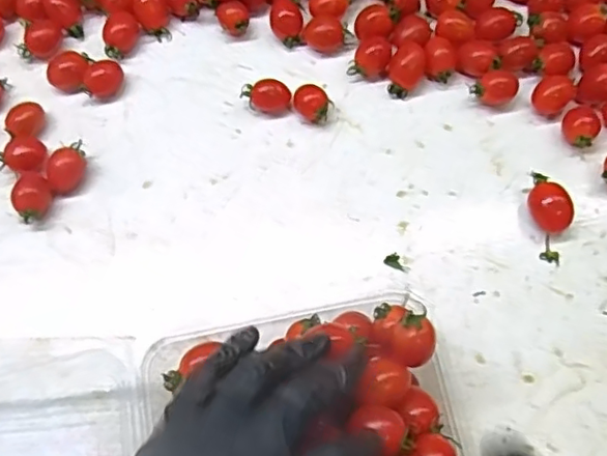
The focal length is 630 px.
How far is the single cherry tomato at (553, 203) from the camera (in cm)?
43.6
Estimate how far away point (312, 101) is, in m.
0.457
